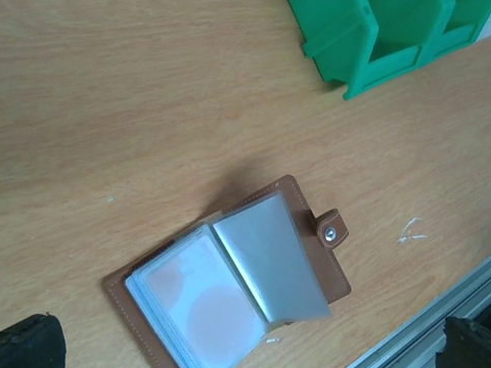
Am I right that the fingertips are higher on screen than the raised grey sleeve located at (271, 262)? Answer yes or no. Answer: no
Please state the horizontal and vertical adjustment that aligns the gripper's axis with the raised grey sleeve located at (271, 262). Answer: right: 1.4 centimeters and down: 9.3 centimeters
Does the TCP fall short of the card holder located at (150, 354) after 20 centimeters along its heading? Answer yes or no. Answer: no
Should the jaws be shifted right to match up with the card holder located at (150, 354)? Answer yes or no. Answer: no
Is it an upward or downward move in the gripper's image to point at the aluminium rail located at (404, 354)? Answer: down
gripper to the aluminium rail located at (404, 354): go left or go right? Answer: right
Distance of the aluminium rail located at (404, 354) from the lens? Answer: about 38.9 centimeters
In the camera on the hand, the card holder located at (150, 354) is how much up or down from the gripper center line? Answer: down: 13.4 centimeters
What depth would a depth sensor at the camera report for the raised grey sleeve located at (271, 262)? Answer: about 28.4 centimeters
